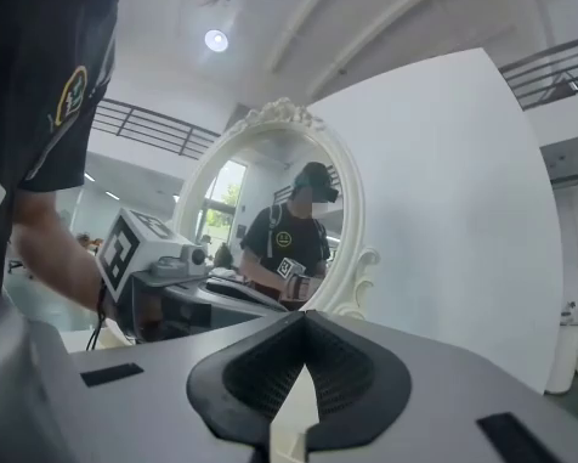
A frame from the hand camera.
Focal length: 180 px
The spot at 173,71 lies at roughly 124.8 inches from the camera.
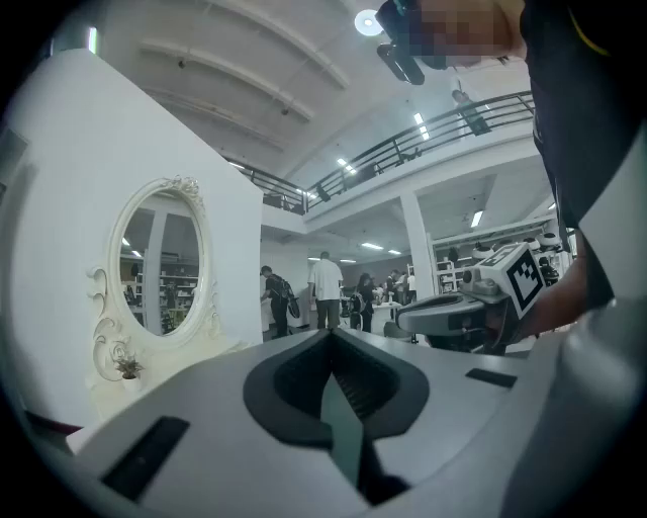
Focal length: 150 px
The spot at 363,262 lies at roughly 211.8 inches from the camera.
